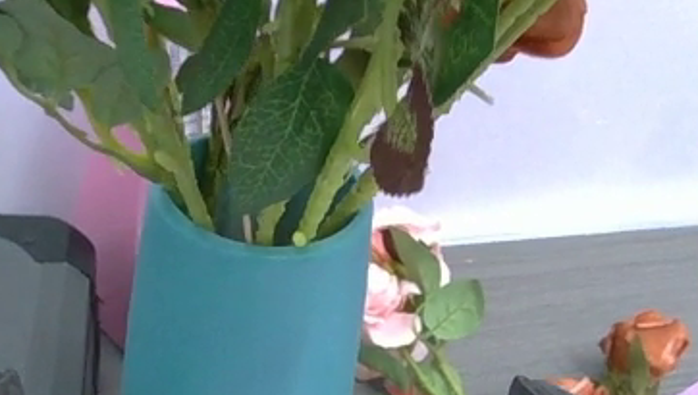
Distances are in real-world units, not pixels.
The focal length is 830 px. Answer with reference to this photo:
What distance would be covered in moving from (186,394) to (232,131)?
0.329 feet

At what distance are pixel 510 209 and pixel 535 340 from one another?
0.147 m

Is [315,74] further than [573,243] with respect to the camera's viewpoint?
No

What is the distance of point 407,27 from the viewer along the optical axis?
0.596 feet

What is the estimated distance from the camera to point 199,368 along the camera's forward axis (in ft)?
0.855

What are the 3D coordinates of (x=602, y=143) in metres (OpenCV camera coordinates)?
(0.199, -0.041, 0.686)

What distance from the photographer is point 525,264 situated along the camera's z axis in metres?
0.643

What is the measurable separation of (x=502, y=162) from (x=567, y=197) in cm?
8.1

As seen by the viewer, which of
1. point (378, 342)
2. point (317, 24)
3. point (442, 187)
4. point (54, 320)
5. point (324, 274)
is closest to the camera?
point (317, 24)

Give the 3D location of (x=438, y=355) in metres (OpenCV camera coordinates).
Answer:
(0.052, 0.093, 0.488)

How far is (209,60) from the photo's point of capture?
0.622ft

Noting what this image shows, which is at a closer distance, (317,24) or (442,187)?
(317,24)

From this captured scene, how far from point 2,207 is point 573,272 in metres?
0.414

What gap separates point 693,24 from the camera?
0.651m

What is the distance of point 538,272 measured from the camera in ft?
2.086

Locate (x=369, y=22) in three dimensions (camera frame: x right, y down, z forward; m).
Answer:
(0.004, -0.038, 0.190)

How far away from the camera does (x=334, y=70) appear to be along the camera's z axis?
0.198 meters

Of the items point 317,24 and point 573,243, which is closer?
point 317,24

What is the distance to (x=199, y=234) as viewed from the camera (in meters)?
0.242

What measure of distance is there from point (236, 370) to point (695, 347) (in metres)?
0.432

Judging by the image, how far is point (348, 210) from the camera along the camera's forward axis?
0.256m

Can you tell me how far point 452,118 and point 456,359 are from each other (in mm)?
181

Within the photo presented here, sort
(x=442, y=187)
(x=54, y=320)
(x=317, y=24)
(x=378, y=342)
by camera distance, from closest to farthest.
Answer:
(x=317, y=24), (x=54, y=320), (x=378, y=342), (x=442, y=187)
